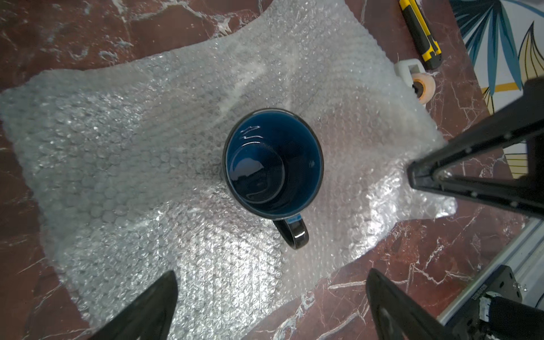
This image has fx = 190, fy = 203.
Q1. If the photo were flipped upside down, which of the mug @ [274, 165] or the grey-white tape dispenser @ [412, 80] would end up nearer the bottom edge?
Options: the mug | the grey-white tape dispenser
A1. the grey-white tape dispenser

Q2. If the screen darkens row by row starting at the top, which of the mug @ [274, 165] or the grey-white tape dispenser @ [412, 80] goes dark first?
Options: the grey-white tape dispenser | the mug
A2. the grey-white tape dispenser

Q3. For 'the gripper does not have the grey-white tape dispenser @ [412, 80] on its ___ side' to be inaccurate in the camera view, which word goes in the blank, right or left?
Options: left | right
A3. right

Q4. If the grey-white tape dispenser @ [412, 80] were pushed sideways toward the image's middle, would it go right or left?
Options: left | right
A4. left

